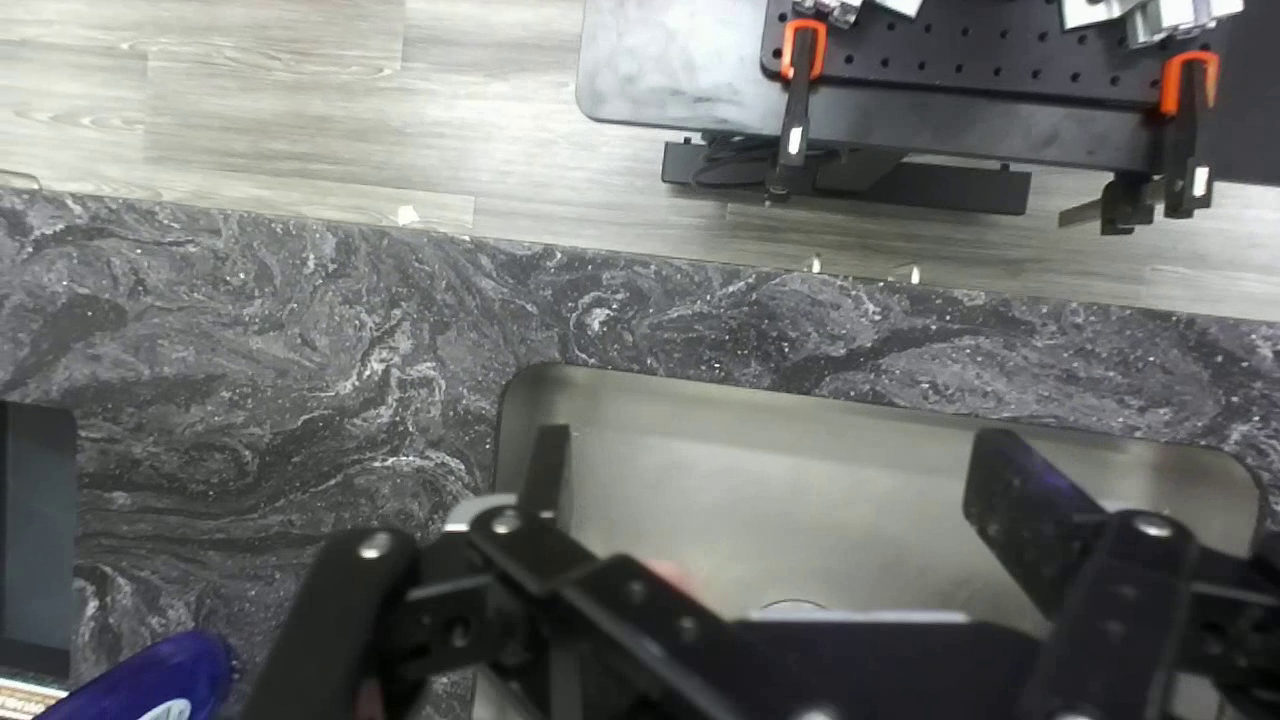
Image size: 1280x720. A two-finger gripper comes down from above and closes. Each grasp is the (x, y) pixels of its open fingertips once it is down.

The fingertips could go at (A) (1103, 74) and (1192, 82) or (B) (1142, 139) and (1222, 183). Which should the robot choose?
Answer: B

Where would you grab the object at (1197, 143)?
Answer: [[1153, 135], [1215, 137]]

